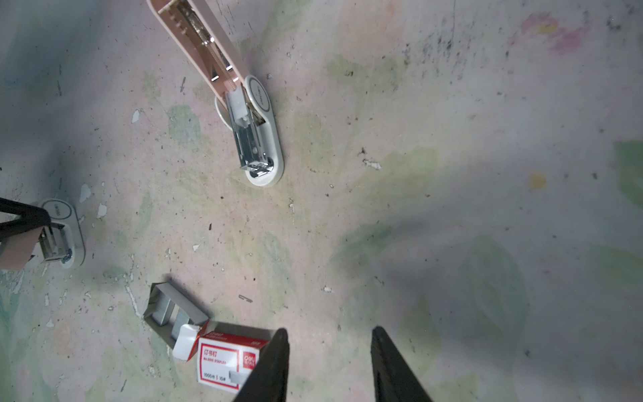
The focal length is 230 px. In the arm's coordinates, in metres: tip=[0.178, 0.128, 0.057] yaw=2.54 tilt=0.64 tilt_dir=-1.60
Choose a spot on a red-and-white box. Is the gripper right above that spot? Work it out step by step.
Red-and-white box: pixel (226, 361)
Where the gripper would land: (353, 303)
Offset right in the image ≈ -0.084 m
Offset up in the image ≈ -0.041 m
Image right, in the arm's axes = (cos(yaw), sin(yaw)) = (cos(2.54), sin(2.54)) = (-0.824, 0.566)
Image up, in the arm's axes = (-sin(yaw), cos(yaw)) = (-0.566, -0.824)
Move = offset right * image right + offset up * image up = -0.084 * (-0.824, 0.566) + (-0.041) * (-0.566, -0.824) = (0.092, -0.014) m
Goal = tip + move = (0.178, 0.128) + (0.092, -0.014) = (0.270, 0.114) m
Length of the move = sqrt(0.092^2 + (-0.014)^2) = 0.093 m
Lined up (within 0.02 m)? 0.093 >= 0.02, so no
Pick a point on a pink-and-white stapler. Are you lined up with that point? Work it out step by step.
Pink-and-white stapler: pixel (252, 132)
Where the gripper would land: (353, 303)
Offset right in the image ≈ -0.059 m
Offset up in the image ≈ 0.100 m
Image right, in the arm's axes = (cos(yaw), sin(yaw)) = (cos(2.54), sin(2.54)) = (-0.824, 0.566)
Image up, in the arm's axes = (-sin(yaw), cos(yaw)) = (-0.566, -0.824)
Move = offset right * image right + offset up * image up = -0.059 * (-0.824, 0.566) + 0.100 * (-0.566, -0.824) = (-0.008, -0.116) m
Goal = tip + move = (0.178, 0.128) + (-0.008, -0.116) = (0.170, 0.012) m
Length of the move = sqrt((-0.008)^2 + (-0.116)^2) = 0.116 m
Lined up (within 0.02 m)? 0.116 >= 0.02, so no
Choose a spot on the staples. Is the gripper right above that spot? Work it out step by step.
Staples: pixel (167, 310)
Where the gripper would land: (353, 303)
Offset right in the image ≈ -0.151 m
Offset up in the image ≈ -0.019 m
Image right, in the arm's axes = (cos(yaw), sin(yaw)) = (cos(2.54), sin(2.54)) = (-0.824, 0.566)
Image up, in the arm's axes = (-sin(yaw), cos(yaw)) = (-0.566, -0.824)
Move = offset right * image right + offset up * image up = -0.151 * (-0.824, 0.566) + (-0.019) * (-0.566, -0.824) = (0.135, -0.070) m
Goal = tip + move = (0.178, 0.128) + (0.135, -0.070) = (0.313, 0.058) m
Length of the move = sqrt(0.135^2 + (-0.070)^2) = 0.152 m
Lined up (within 0.02 m)? 0.152 >= 0.02, so no
